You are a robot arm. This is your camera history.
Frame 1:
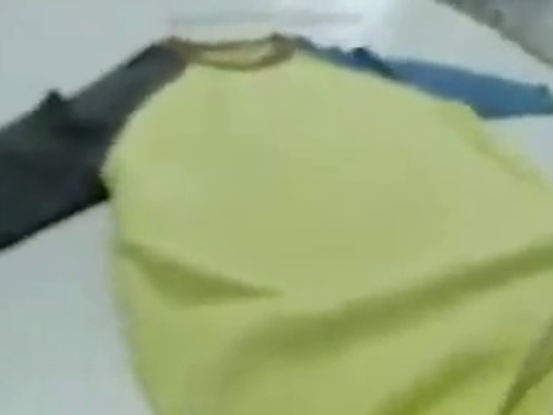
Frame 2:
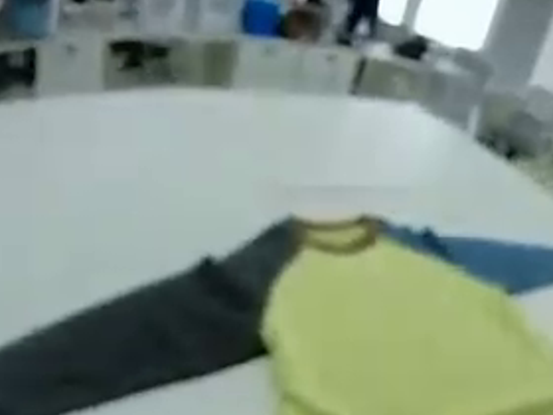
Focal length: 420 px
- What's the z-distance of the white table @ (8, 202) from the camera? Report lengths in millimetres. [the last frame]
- It's 534 mm away.
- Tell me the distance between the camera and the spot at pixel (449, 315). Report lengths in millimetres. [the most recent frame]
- The spot at pixel (449, 315) sits about 442 mm away.
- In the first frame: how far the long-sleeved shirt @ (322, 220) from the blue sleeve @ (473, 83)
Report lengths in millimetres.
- It comes to 365 mm.
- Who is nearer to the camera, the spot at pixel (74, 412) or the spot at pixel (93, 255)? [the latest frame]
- Going with the spot at pixel (74, 412).
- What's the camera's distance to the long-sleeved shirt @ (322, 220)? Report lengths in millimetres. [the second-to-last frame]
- About 233 mm.
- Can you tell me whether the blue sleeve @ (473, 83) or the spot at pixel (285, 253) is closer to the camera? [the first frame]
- Closer: the spot at pixel (285, 253)
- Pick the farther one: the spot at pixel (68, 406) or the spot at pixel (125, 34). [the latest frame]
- My answer is the spot at pixel (125, 34).
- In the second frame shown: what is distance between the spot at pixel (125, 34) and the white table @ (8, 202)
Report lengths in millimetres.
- The distance is about 1872 mm.
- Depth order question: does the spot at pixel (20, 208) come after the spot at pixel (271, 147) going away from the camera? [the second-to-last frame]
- no
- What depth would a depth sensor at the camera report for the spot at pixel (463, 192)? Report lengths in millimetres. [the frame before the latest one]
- About 279 mm from the camera.
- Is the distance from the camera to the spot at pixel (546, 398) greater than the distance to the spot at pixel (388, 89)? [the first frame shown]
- no
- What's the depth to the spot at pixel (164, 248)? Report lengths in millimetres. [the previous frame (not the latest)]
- Roughly 194 mm.
